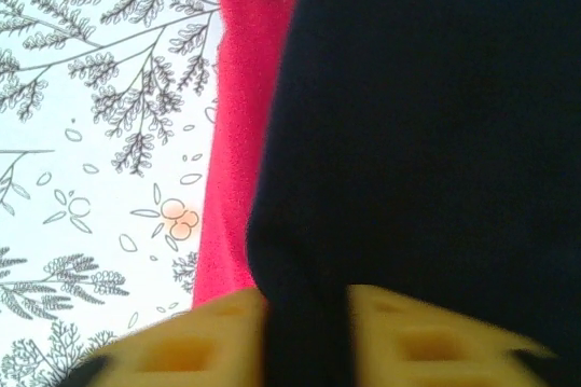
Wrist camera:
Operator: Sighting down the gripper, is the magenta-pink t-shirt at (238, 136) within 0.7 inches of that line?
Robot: no
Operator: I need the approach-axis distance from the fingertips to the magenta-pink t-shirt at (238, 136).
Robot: 4.7 centimeters
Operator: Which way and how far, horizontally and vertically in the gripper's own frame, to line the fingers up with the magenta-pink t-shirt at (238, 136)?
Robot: 2.0 centimeters left; 2.1 centimeters up
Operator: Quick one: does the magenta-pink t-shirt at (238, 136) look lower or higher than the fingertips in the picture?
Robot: higher
